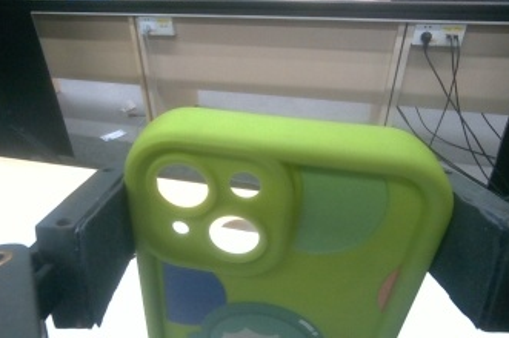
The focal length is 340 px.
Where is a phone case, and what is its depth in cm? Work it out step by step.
Position in the image: (286, 249)
Endpoints: (133, 222), (448, 222)
Span in pixels = 448 - 133 = 315 px
Physical span ≈ 7.6 cm
Depth = focal length · physical span / span in pixels = 340 · 7.6 / 315 = 8.2 cm
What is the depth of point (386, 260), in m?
0.081
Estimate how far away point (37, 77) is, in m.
1.326
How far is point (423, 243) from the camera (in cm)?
7.7
